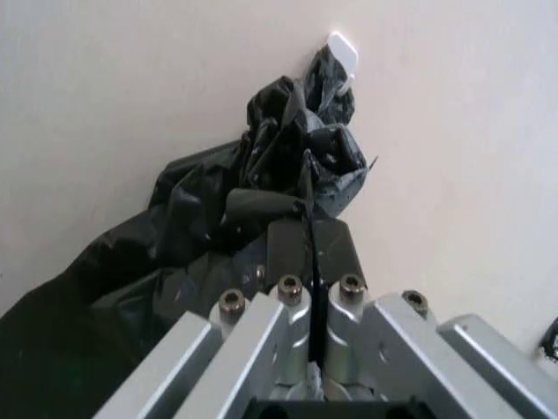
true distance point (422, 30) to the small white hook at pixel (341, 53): 133 millimeters.
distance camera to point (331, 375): 99 millimeters.
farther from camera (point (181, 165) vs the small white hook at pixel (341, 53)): The small white hook at pixel (341, 53).
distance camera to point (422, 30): 397 millimeters.
